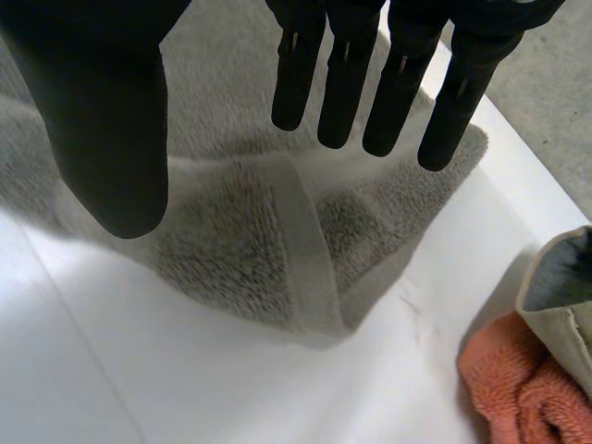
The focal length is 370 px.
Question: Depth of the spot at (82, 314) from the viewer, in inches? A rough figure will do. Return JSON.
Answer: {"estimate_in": 5}

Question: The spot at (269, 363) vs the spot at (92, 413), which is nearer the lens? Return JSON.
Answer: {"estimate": "spot at (92, 413)"}

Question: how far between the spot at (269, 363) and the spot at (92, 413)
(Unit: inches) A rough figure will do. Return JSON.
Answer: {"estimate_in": 3}

